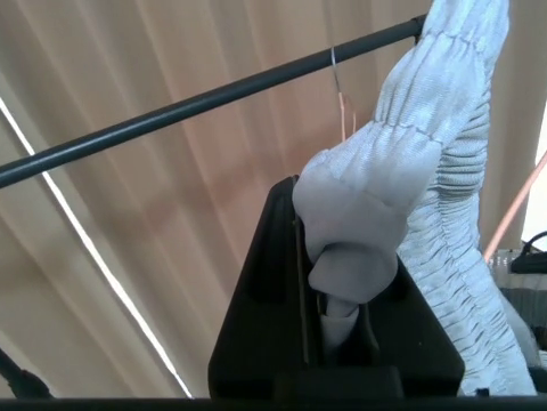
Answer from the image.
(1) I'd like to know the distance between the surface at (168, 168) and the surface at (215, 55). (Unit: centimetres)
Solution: 23.3 cm
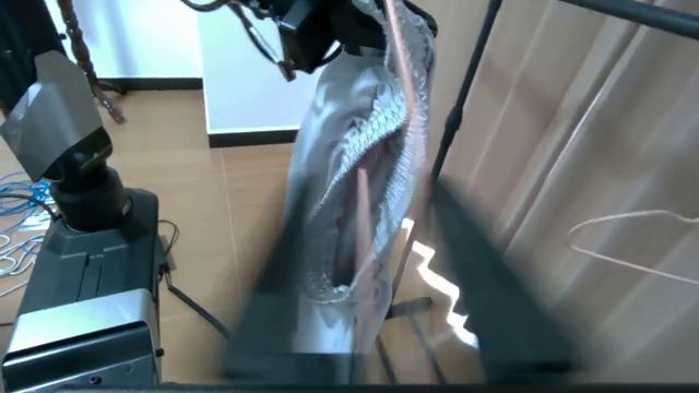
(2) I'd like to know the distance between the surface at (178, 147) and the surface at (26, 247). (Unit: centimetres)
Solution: 80.6 cm
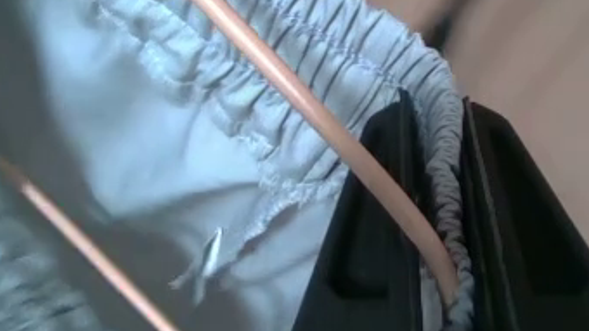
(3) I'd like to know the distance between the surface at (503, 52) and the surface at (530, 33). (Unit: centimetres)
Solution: 5.8 cm
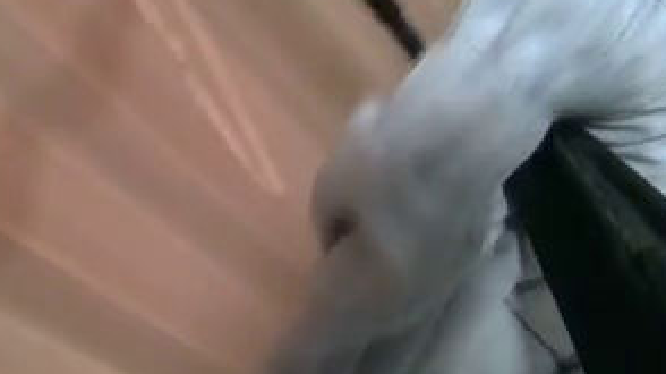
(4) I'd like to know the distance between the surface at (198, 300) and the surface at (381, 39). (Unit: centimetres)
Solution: 45.6 cm
